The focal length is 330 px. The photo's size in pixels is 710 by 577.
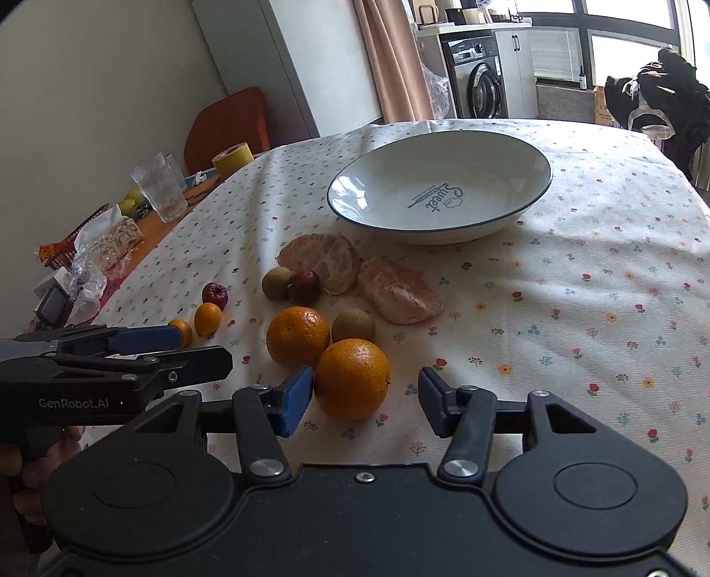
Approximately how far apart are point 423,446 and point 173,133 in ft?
4.871

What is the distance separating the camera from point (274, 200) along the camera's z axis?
407mm

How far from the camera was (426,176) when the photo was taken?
34.0 cm

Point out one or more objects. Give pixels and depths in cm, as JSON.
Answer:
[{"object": "empty white bowl", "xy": [524, 156], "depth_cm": 27.5}]

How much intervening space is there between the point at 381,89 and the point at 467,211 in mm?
1108

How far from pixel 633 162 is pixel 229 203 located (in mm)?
568

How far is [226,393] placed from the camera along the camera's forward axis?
0.207 metres

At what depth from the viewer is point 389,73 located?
3.556 ft

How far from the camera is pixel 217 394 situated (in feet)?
0.686

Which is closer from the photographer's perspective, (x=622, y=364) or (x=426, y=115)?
(x=622, y=364)

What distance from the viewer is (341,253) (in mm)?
256

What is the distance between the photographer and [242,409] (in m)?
0.080

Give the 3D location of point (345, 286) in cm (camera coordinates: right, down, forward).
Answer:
(-1.4, -0.5, 24.3)

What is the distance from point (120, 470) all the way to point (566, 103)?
293.5 cm

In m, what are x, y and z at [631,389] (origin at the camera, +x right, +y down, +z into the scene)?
(0.144, 0.052, 0.130)

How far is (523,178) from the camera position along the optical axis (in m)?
0.266

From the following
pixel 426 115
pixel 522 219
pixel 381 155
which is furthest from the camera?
pixel 426 115

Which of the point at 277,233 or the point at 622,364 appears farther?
the point at 277,233
